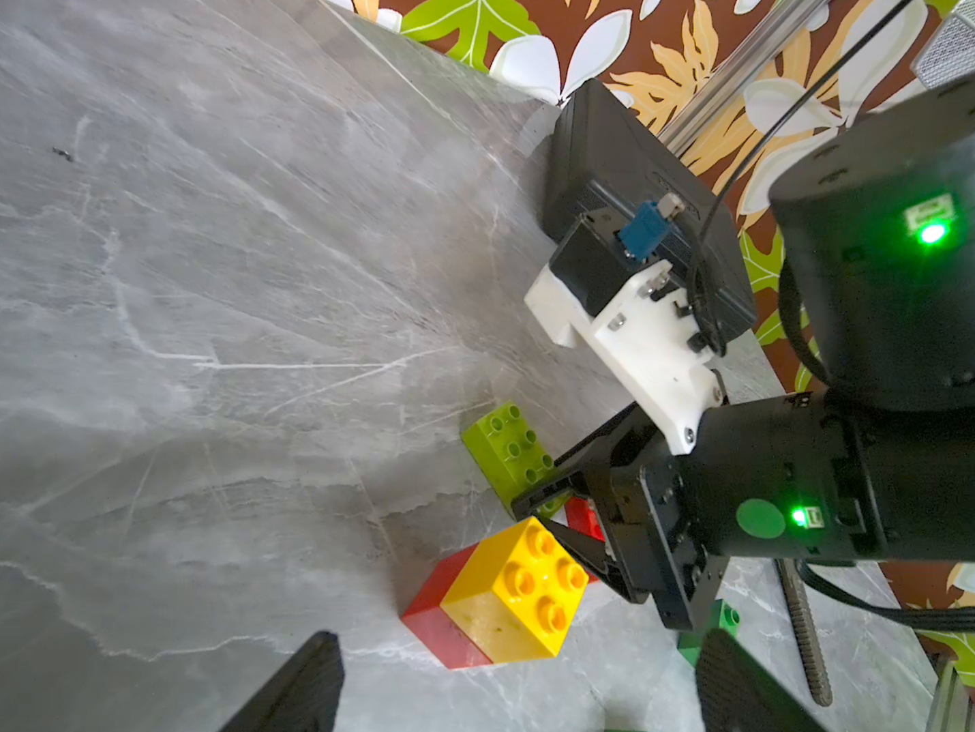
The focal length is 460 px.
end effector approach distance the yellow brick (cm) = 4.4
